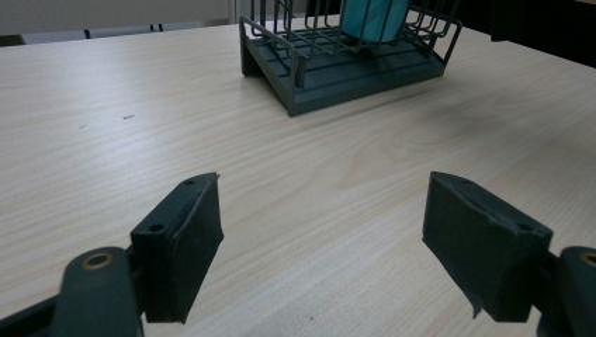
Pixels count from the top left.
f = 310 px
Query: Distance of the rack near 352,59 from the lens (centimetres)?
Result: 32.2
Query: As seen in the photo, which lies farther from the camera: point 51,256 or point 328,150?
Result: point 328,150
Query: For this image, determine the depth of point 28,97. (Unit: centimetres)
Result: 25.7
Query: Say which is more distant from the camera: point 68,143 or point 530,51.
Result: point 530,51
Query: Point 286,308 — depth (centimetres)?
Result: 14.4
